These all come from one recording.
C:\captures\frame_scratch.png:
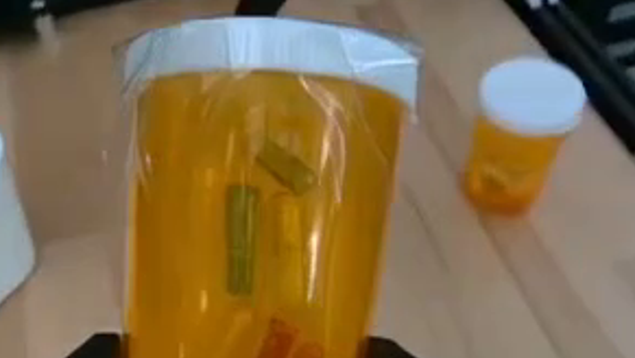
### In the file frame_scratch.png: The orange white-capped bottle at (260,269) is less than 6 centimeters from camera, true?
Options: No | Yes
No

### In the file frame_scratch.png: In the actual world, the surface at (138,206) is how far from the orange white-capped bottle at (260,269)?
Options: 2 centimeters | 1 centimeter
2 centimeters

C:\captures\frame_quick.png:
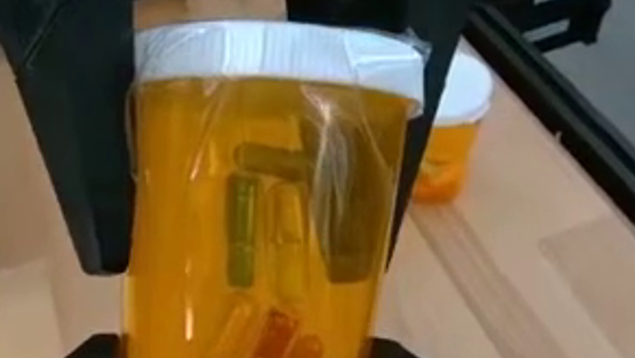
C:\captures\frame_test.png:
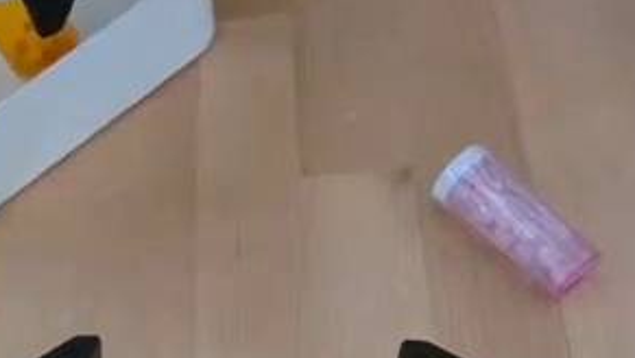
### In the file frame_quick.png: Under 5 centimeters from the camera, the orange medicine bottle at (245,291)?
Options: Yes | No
No

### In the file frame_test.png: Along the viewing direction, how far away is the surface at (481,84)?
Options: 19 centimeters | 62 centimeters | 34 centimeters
34 centimeters

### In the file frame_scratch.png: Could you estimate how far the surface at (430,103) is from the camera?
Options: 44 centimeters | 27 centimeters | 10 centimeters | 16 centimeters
44 centimeters

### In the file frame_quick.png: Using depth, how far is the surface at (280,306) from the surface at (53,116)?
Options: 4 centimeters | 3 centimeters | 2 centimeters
4 centimeters

